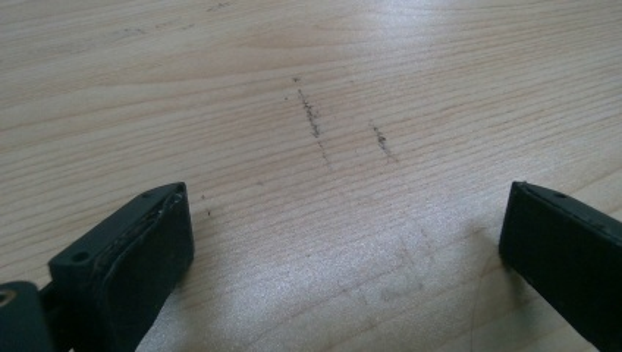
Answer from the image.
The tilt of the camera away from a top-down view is 26°.
